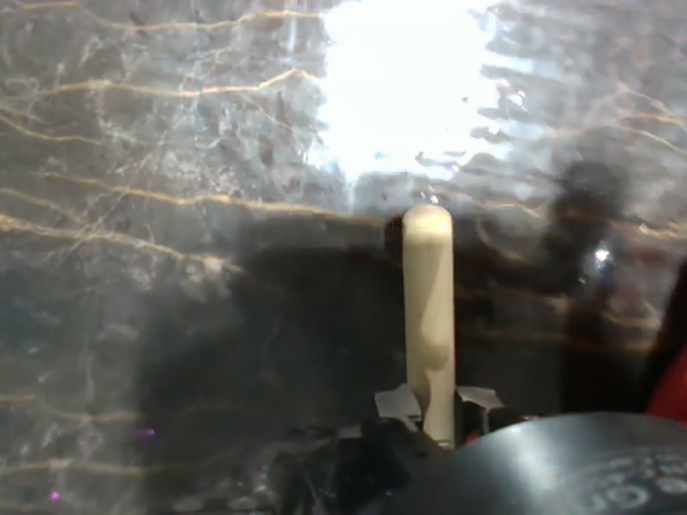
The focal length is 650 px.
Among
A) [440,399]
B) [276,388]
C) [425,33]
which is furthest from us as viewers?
[276,388]

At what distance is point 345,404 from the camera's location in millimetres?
249

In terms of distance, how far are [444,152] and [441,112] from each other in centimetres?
1.4

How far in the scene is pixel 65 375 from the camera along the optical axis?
0.809 ft

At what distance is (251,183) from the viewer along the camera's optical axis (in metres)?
0.234

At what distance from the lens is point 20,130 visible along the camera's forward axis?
0.230 metres

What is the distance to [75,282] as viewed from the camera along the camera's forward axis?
0.788ft

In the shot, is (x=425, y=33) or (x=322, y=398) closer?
(x=425, y=33)

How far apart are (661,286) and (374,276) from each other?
10.5 centimetres

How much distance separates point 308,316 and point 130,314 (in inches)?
2.64

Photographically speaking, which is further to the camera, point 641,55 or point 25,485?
point 25,485

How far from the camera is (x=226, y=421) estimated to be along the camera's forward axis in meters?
0.250

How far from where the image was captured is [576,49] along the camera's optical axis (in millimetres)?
227

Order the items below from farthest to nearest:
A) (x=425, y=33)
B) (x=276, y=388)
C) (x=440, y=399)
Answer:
(x=276, y=388) → (x=425, y=33) → (x=440, y=399)

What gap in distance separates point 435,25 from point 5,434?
22.3cm

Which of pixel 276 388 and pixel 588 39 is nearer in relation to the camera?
pixel 588 39

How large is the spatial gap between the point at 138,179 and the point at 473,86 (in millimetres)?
124

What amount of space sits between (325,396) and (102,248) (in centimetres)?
10.1

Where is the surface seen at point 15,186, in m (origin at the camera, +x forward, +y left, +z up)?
(0.234, 0.120, 0.026)

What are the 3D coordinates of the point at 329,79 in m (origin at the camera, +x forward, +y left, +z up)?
(0.228, 0.005, 0.063)

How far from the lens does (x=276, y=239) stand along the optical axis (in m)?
0.238

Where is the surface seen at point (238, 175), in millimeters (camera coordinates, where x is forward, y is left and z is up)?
(234, 38, 30)

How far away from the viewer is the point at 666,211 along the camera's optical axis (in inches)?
9.34
